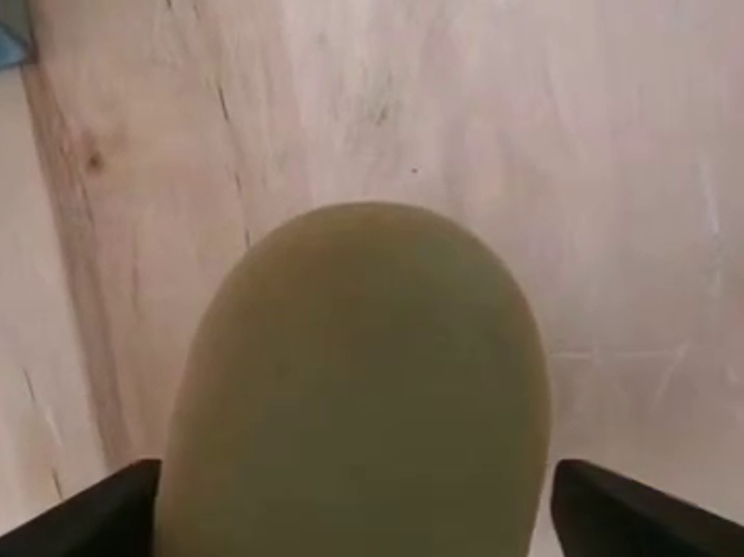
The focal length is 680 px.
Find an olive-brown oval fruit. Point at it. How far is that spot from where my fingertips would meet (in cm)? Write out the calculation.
Where the fingertips would meet: at (367, 495), depth ≈ 11.0 cm
Olive-brown oval fruit: at (352, 476), depth ≈ 8.3 cm
Ahead = object depth − fingertip depth = 8.3 − 11.0 = -2.7 cm
Right of the fingertips ≈ -0.4 cm
Down from the fingertips ≈ -0.7 cm
Straight-line distance = √(ahead² + right² + down²) = √((-2.7)² + (-0.4)² + (-0.7)²) = 2.8 cm
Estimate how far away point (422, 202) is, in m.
0.113
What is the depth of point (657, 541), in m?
0.080
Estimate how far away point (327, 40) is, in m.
0.110
